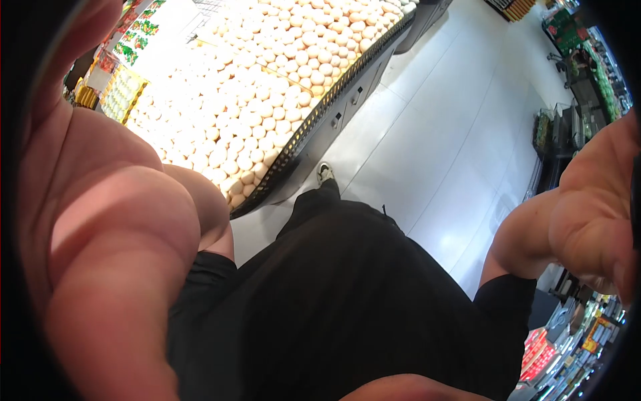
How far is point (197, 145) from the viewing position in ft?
1.772

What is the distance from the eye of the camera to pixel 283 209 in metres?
1.585

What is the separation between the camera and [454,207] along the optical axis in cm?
147.3

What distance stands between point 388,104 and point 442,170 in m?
0.679

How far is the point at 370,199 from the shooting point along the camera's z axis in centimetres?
147.0

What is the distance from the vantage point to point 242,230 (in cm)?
142.3

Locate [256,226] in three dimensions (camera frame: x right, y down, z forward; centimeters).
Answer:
(-57.6, 18.3, 147.1)

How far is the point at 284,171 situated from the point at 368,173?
856 mm

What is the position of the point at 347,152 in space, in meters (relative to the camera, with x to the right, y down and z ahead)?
(0.110, -0.357, 1.468)

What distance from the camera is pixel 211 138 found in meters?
0.534

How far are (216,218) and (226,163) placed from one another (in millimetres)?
413

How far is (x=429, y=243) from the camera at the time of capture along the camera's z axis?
1.455m

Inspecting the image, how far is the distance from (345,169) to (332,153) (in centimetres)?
15.3

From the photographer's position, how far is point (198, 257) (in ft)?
0.660

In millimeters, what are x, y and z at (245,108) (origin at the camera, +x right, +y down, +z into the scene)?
(-272, -291, 551)

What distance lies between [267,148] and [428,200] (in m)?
1.277

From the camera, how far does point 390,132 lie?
1430mm

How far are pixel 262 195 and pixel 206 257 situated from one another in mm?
473
